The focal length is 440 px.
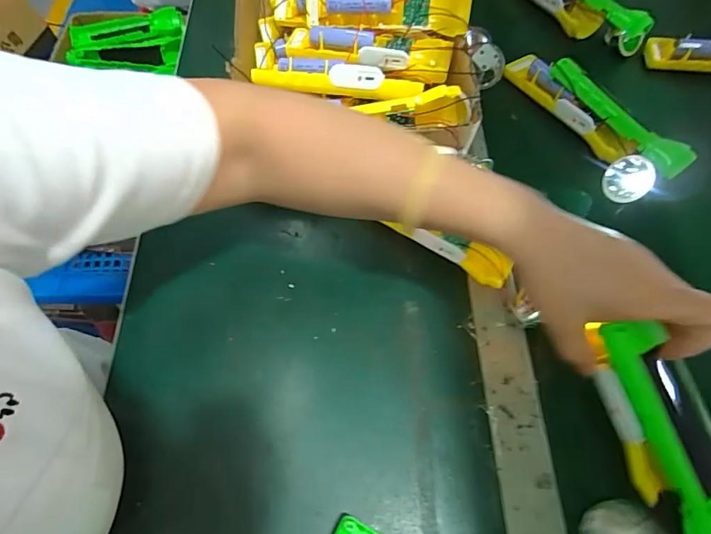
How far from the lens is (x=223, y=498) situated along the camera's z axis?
299mm

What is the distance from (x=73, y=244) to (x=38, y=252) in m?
0.02

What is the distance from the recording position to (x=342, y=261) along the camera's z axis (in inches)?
15.42

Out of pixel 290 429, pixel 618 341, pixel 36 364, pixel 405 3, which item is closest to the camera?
pixel 36 364

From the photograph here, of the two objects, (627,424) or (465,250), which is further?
(465,250)

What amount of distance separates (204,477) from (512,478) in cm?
22.4

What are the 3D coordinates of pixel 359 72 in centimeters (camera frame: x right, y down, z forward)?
(0.3, -17.5, 40.4)

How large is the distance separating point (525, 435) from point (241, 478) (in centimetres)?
21.4

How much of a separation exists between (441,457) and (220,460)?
16.2 cm

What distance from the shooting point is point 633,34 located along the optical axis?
54.7cm

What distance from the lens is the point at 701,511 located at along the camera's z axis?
0.27m

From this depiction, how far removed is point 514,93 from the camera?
0.52 m

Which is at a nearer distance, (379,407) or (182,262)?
(379,407)

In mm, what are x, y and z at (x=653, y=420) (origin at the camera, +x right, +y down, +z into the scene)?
(187, 97, 280)

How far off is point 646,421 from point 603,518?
0.08 metres

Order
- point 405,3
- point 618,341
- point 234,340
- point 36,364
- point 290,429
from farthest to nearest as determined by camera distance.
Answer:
point 405,3 > point 234,340 > point 290,429 > point 618,341 > point 36,364

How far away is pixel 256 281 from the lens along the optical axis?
1.248 feet

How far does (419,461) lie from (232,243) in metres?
0.24

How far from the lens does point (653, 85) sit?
0.58 meters

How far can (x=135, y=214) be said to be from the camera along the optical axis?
0.24 meters

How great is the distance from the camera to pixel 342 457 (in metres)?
0.32

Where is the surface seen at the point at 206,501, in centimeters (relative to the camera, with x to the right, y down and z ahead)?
(-10.5, 16.6, 29.8)

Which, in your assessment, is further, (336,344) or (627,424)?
(336,344)
